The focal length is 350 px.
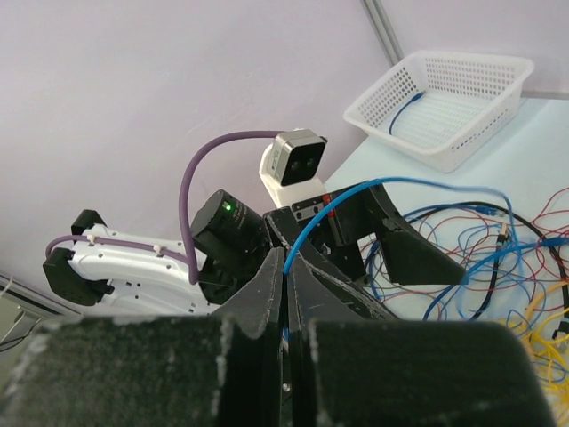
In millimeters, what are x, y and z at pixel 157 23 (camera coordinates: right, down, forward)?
(-253, -372, 665)

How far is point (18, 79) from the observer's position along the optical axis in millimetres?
598

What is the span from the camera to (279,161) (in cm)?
29.0

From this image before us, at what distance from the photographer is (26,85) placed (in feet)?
1.99

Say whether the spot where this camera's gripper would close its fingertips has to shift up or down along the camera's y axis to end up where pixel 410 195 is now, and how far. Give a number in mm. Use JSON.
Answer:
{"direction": "up", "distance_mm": 60}

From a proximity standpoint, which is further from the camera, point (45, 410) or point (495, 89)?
point (495, 89)

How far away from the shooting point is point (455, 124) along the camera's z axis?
773mm

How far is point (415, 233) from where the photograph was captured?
0.30 metres

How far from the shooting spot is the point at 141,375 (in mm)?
30

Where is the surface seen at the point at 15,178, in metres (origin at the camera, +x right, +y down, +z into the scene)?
(-0.513, -0.070, 0.645)

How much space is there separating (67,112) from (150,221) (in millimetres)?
272

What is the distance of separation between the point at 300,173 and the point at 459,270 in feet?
0.49

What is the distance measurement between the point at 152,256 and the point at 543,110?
0.74m

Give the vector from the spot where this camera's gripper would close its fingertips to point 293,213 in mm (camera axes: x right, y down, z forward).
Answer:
(6, -19, 139)

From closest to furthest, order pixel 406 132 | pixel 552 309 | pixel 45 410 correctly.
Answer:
pixel 45 410 < pixel 552 309 < pixel 406 132

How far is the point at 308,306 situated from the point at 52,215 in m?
0.78

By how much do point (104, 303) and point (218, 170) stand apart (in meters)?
0.41

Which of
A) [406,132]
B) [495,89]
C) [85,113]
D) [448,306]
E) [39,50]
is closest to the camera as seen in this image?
[448,306]

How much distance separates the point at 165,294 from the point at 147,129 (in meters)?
0.38

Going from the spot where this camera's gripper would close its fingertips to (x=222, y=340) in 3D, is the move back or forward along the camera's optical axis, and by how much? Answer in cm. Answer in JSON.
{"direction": "back", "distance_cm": 11.6}

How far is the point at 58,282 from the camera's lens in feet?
1.45

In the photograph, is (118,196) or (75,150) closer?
(75,150)

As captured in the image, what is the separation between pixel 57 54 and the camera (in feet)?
2.00

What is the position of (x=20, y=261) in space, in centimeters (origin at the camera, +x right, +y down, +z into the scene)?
(-54.4, 9.4, 69.7)

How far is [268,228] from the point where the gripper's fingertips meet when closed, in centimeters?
11.1

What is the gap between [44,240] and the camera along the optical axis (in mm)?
704

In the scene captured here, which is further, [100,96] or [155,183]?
[155,183]
